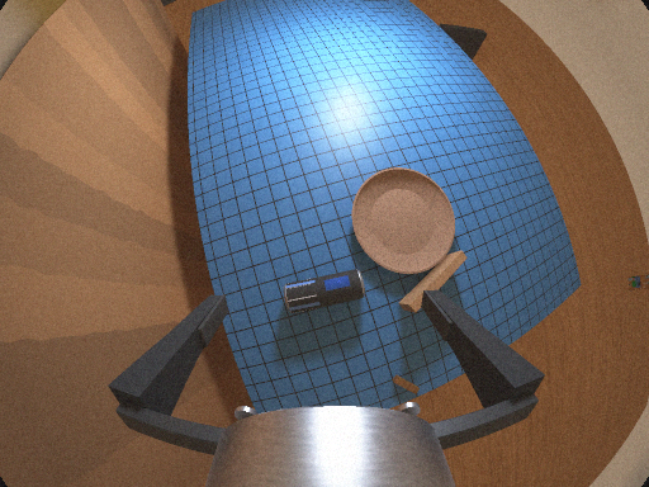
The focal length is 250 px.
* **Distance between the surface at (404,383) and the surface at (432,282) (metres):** 0.202
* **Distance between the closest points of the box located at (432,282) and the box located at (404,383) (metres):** 0.129
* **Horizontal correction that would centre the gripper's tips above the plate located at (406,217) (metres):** 0.210
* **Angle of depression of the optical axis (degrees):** 79
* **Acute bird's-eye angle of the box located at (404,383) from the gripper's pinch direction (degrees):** 35
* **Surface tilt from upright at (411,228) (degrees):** 90
